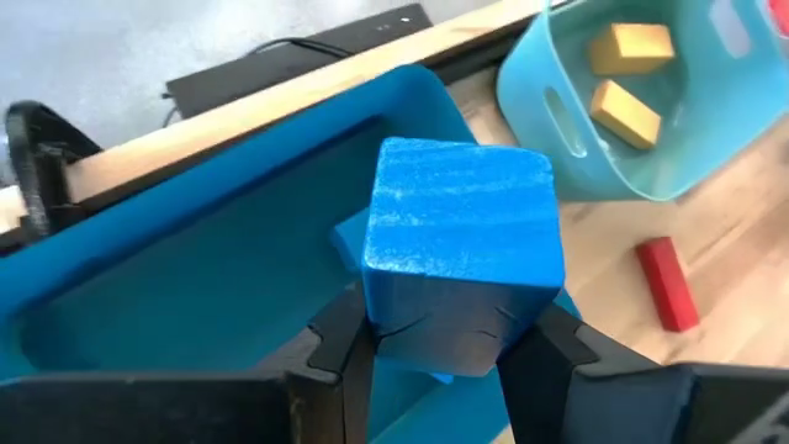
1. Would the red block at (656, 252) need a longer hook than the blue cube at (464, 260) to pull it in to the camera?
yes
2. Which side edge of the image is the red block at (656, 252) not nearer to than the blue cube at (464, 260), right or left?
left
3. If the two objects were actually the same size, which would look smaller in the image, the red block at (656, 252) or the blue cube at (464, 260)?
the red block
